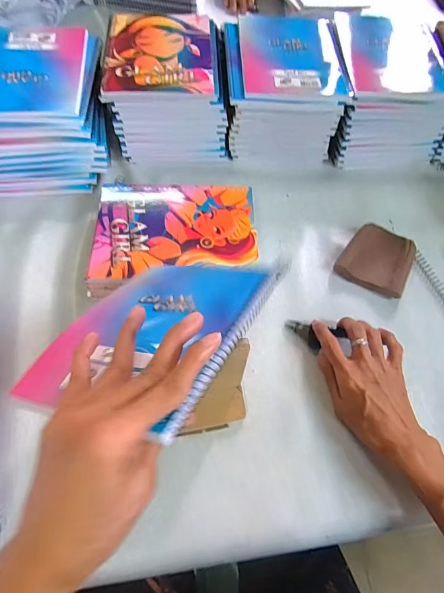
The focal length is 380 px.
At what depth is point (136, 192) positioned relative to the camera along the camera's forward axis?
494 mm

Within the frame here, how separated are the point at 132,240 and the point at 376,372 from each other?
31.5 centimetres

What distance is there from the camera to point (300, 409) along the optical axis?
1.345 ft

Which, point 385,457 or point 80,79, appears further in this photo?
point 80,79

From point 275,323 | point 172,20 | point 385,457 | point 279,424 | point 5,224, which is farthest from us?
point 172,20

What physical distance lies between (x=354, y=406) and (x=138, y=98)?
46.8cm

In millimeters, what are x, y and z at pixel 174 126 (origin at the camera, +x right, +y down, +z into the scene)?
(-70, -246, 546)

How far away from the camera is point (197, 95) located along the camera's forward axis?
0.504 meters

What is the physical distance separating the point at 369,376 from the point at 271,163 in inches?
14.67

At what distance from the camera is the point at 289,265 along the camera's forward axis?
20.05 inches

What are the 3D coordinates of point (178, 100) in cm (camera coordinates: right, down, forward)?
(-5.9, -26.7, 51.4)

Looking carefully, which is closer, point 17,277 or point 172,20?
point 17,277

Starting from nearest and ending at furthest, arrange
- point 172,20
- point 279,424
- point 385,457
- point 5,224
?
point 385,457 < point 279,424 < point 5,224 < point 172,20

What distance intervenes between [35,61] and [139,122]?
161 millimetres

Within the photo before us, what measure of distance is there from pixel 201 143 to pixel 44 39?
269 millimetres

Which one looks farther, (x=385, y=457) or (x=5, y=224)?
(x=5, y=224)

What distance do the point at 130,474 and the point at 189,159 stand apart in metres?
0.494

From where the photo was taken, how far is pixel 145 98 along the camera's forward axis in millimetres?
508

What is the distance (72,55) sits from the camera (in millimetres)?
528

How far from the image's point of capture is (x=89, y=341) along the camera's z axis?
0.872 ft

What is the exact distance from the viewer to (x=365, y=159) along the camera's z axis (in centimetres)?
60.0

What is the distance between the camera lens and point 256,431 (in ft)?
1.296

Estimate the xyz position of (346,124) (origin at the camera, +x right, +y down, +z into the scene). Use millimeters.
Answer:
(183, -252, 552)
